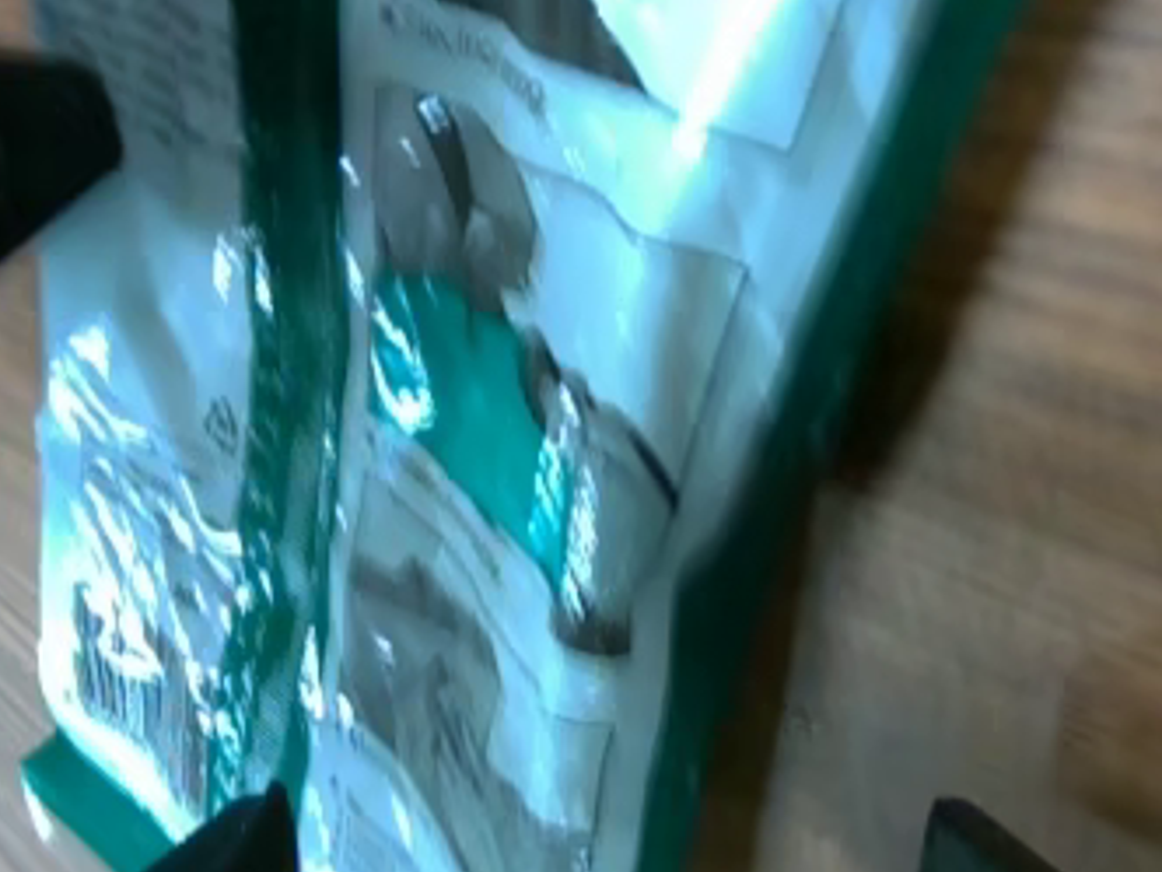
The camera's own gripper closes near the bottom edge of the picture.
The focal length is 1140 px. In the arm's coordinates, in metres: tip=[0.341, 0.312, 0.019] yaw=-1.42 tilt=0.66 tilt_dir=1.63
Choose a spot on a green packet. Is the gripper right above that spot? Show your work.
Green packet: pixel (540, 57)
Where the gripper would land: (784, 688)
Gap right in the image: about -0.020 m
Gap up in the image: about 0.062 m
Image right, in the arm's axes = (cos(yaw), sin(yaw)) = (cos(-1.42), sin(-1.42)) = (0.150, -0.989)
Image up, in the arm's axes = (-sin(yaw), cos(yaw)) = (0.989, 0.150)
Move = gap right * image right + gap up * image up = -0.020 * (0.150, -0.989) + 0.062 * (0.989, 0.150) = (0.058, 0.029) m
New position = tip + move = (0.341, 0.312) + (0.058, 0.029) = (0.399, 0.341) m
Length of the move = sqrt(0.058^2 + 0.029^2) = 0.065 m
Lined up (within 0.02 m)? 0.065 >= 0.02, so no
